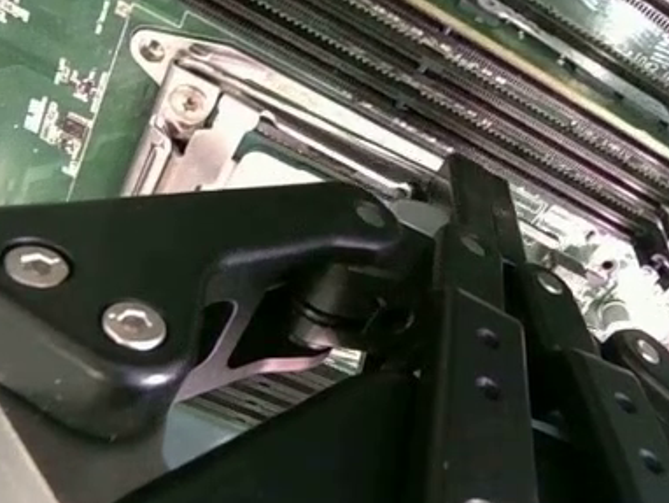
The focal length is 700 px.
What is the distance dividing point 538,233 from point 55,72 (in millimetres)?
123

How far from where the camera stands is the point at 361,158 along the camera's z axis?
16.6 cm

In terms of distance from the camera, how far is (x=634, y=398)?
8.8 cm

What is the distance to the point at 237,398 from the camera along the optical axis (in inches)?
8.90

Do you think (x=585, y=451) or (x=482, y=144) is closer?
(x=585, y=451)

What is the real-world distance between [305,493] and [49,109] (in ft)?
0.451

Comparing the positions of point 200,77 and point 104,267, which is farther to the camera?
point 200,77

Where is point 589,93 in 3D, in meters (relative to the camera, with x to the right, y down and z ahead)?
(0.046, -0.029, 0.121)

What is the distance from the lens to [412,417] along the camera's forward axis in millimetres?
80

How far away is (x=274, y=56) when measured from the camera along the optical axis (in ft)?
0.513

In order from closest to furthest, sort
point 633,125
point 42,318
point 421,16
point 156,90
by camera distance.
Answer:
point 42,318
point 633,125
point 421,16
point 156,90

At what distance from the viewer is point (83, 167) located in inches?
7.22

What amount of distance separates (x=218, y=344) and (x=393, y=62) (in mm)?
81

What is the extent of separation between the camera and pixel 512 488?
67mm

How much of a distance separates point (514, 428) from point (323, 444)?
0.021 metres

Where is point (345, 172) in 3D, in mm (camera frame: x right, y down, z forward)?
(3, -19, 169)

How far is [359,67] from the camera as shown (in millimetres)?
152

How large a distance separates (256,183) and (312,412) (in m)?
0.100

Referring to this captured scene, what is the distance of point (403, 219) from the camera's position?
0.406ft

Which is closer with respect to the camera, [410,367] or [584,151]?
[410,367]

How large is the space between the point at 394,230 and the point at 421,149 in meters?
0.059

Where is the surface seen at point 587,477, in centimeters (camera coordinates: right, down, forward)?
(3.0, 2.7, 8.0)

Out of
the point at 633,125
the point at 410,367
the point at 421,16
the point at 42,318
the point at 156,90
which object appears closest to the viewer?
the point at 42,318
